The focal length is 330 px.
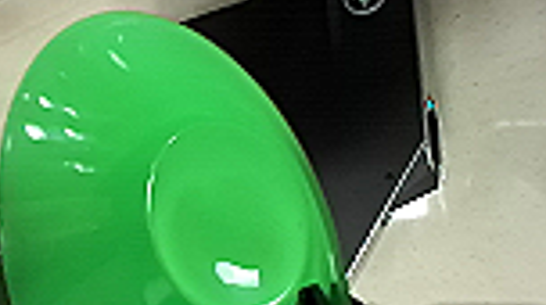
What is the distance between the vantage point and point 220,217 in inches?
6.86

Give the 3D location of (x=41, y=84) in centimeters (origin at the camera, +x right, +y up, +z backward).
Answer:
(-12.3, 3.6, -17.3)

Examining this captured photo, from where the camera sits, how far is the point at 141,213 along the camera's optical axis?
191 millimetres

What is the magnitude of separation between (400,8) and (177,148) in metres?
0.34

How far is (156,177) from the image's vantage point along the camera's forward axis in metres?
0.19

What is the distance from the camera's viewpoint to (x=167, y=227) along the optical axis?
18.7 cm

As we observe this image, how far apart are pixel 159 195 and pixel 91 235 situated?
0.148ft

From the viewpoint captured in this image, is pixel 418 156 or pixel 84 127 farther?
pixel 418 156

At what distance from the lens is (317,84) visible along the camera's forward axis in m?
0.44

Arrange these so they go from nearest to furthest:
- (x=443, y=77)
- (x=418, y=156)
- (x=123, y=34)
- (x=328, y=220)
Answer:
(x=328, y=220)
(x=123, y=34)
(x=418, y=156)
(x=443, y=77)

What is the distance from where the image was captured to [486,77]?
0.60m

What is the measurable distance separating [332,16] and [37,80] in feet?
1.17

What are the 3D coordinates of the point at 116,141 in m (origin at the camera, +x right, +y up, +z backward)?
(-0.088, 0.006, -0.182)

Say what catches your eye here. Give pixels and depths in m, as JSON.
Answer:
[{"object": "green bowl", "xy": [152, 188], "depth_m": 0.188}]

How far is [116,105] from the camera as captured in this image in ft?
0.57

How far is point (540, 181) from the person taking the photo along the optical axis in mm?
590

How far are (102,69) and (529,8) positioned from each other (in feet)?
2.29
